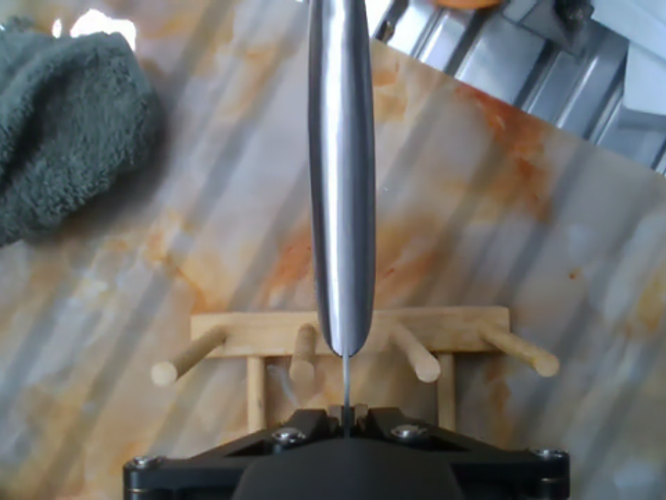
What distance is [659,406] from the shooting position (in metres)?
0.324

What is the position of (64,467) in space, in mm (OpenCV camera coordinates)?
(-133, 108, 321)

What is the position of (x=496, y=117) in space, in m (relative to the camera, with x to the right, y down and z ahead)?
(0.084, -0.069, 0.321)

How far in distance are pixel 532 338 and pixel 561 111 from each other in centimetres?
11.9

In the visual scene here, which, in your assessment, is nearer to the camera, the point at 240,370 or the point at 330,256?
the point at 330,256

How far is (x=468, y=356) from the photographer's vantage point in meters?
0.323

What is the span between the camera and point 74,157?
10.91 inches

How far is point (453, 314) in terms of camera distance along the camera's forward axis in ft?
1.019

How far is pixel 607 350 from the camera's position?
0.323 metres

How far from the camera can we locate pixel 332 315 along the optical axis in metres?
0.161

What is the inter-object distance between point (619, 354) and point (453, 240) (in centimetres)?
10.6

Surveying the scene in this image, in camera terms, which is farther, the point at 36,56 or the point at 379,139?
the point at 379,139

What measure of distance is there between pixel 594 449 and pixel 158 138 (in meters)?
0.275

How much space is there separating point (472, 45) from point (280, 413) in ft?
0.701

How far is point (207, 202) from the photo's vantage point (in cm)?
32.0

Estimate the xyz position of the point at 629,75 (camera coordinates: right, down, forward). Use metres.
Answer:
(0.150, -0.088, 0.312)

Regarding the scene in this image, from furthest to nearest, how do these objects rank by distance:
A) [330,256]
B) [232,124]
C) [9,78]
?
[232,124] > [9,78] > [330,256]

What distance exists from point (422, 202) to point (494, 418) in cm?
11.8

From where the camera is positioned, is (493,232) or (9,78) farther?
(493,232)

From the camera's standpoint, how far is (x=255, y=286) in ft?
1.052

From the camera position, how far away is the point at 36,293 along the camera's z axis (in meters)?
0.319

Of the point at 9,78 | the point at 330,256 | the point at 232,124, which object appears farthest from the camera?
the point at 232,124

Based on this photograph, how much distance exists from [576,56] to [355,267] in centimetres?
23.1
